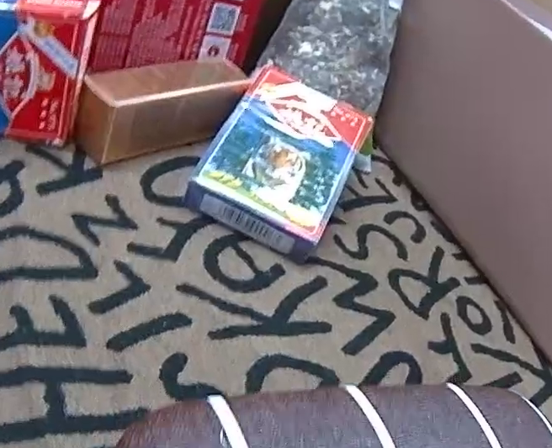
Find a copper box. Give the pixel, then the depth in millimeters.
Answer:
(167,104), 258 millimeters

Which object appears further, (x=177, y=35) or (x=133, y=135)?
(x=177, y=35)

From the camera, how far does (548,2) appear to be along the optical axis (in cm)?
45.7

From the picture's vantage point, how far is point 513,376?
262 mm

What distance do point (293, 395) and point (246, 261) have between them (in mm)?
106

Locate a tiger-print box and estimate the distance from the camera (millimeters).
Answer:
(277, 163), 271 millimeters

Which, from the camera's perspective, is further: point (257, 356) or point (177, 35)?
point (177, 35)

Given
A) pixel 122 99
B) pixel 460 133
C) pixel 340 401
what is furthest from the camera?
pixel 460 133

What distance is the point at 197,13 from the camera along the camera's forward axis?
0.287m

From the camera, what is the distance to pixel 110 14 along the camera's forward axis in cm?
26.3

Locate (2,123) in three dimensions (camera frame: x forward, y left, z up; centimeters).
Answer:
(23.7, 11.0, 4.4)

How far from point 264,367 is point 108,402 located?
2.24 inches

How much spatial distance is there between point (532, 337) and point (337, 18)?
19.0 centimetres

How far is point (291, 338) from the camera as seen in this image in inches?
8.82

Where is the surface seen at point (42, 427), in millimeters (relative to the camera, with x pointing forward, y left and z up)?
(157, 64, -54)

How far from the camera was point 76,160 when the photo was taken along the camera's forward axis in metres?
0.251

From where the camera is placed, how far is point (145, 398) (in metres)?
0.179

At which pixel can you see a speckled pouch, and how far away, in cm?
(344, 20), 31.8 cm

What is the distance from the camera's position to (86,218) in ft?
0.759
